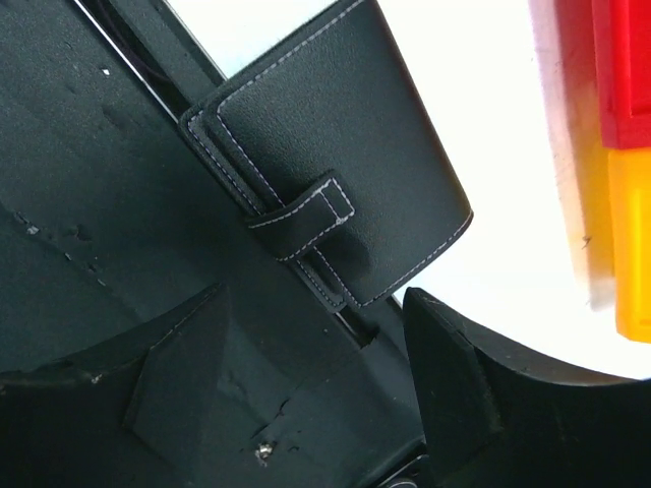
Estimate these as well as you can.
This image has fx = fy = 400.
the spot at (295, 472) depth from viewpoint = 23.0 centimetres
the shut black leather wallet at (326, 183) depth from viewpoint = 14.1 centimetres
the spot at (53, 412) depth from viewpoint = 5.1 centimetres
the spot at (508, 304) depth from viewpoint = 22.9 centimetres
